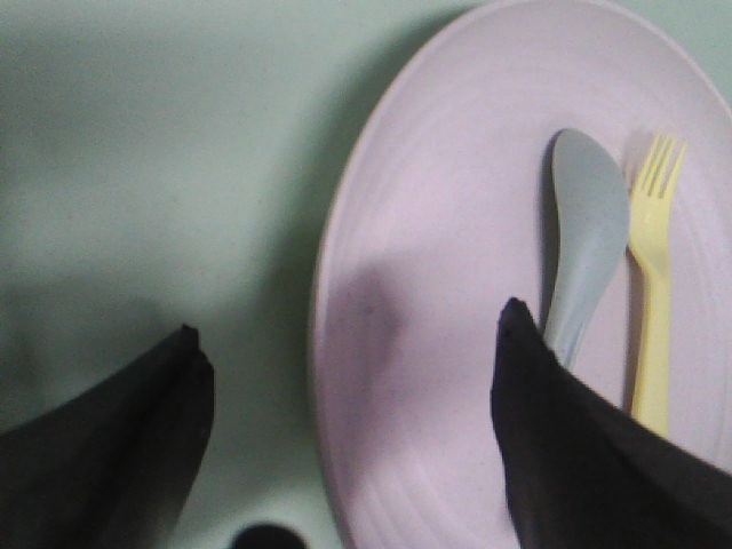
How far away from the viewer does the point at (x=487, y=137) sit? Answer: 18.6 centimeters
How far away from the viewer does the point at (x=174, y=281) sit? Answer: 13.8 centimeters
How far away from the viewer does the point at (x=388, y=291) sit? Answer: 16.4 centimeters
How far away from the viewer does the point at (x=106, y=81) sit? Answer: 13.5 centimeters
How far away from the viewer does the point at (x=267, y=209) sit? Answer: 15.2 centimeters
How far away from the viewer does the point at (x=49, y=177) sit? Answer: 12.7 centimeters
